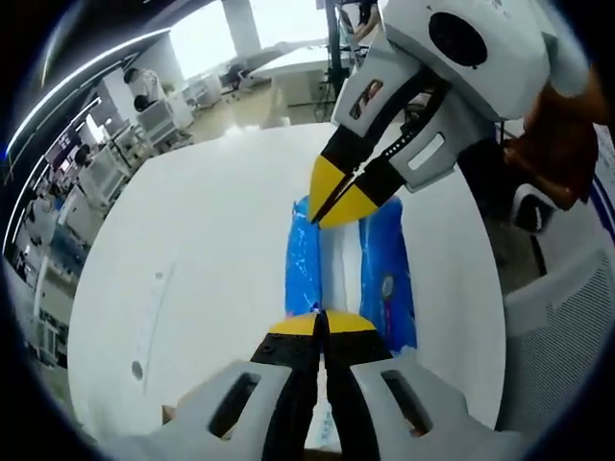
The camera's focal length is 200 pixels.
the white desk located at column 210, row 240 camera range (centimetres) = 33.7
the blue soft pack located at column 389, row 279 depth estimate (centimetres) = 12.6
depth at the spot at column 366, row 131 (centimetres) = 10.0
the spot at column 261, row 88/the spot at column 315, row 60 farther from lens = spot at column 261, row 88
